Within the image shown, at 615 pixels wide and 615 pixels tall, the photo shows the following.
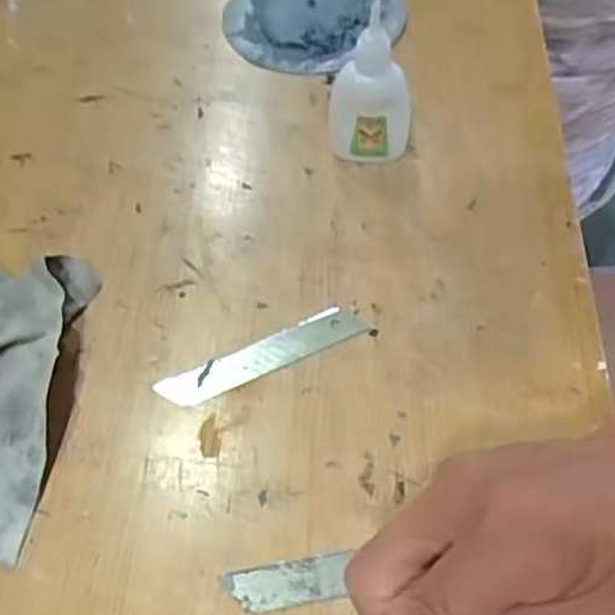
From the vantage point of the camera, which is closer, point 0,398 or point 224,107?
point 0,398

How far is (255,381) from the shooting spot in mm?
357

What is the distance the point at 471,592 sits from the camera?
19.1cm

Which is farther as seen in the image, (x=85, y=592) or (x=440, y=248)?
(x=440, y=248)

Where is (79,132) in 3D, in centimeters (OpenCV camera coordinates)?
(-13.7, -10.5, 46.1)

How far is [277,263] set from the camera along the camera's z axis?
396mm

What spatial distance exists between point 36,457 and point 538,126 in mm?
328

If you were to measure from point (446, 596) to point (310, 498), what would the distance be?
5.31 inches

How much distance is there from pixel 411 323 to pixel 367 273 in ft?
0.118

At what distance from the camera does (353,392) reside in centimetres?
35.3

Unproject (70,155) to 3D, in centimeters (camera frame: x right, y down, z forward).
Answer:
(-13.9, -8.9, 44.9)

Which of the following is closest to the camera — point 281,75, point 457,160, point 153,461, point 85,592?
point 85,592

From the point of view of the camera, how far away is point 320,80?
0.477 m

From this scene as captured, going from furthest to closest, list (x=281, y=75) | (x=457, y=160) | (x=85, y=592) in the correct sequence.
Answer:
(x=281, y=75), (x=457, y=160), (x=85, y=592)

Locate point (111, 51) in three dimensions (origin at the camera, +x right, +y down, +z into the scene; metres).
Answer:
(-0.129, -0.168, 0.509)

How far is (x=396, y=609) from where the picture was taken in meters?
0.194

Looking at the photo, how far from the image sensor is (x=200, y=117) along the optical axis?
18.34 inches

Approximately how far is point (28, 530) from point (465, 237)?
25.6cm

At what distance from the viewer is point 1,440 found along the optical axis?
33.4 centimetres

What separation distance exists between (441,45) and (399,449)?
283mm

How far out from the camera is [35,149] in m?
0.453

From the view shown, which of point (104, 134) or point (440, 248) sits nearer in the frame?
point (440, 248)

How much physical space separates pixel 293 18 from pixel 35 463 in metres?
0.331
